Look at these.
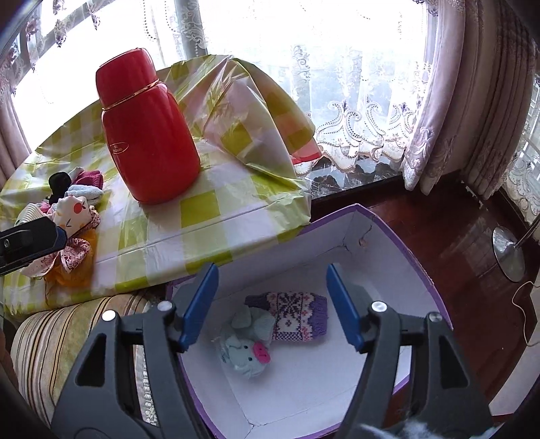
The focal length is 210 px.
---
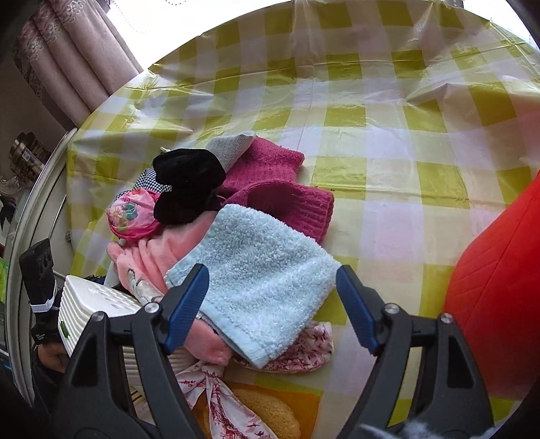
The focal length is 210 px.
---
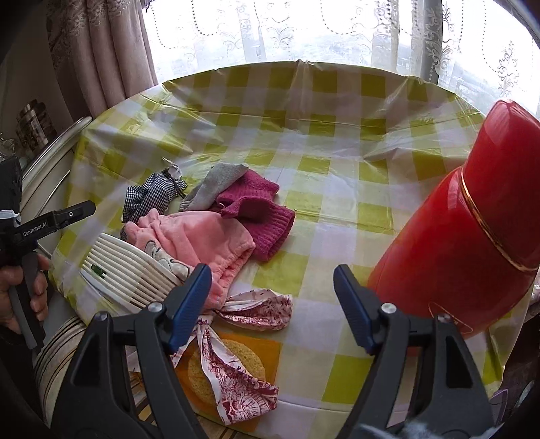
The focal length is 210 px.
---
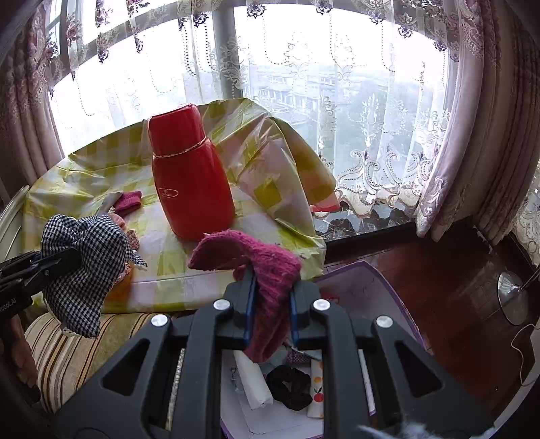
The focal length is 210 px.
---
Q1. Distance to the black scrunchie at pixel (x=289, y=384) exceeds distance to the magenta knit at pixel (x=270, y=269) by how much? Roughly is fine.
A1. 6 inches.

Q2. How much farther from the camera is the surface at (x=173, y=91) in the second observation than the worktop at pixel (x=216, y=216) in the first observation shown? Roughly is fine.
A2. 4 inches.

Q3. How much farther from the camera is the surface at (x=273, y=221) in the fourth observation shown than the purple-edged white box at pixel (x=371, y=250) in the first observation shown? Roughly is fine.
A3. 3 inches.

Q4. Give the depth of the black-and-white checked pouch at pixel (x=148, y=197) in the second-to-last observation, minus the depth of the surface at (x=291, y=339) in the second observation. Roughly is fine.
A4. 7 inches.

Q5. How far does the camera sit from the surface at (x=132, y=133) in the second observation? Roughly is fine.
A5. 13 inches.

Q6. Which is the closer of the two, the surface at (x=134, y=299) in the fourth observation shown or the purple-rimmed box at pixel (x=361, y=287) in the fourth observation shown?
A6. The surface at (x=134, y=299) in the fourth observation shown.

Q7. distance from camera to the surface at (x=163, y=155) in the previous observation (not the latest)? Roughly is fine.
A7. 17 inches.

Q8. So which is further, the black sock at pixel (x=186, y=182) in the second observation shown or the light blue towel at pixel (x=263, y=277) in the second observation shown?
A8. The black sock.

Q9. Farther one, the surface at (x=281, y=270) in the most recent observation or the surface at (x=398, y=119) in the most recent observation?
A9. The surface at (x=398, y=119) in the most recent observation.

